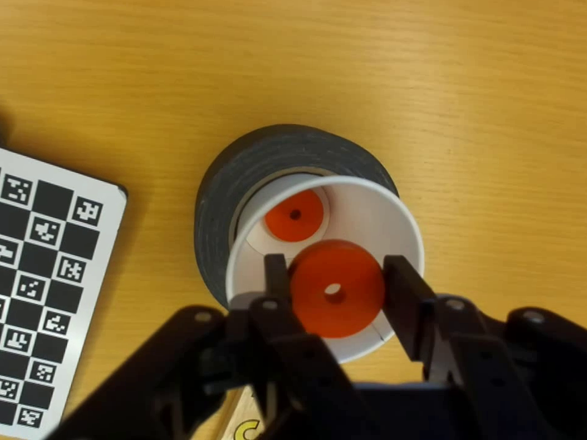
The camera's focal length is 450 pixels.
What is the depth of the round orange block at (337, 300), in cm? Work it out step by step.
Physical size: about 3.7 cm
Opposite edges: (337, 239), (337, 338)
Apparent size = 338 - 239 = 99 px
Depth = focal length * physical size / apparent size = 450 * 3.7 / 99 = 16.8 cm
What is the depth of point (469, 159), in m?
0.30
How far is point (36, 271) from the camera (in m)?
0.27
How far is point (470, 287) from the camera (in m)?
0.33
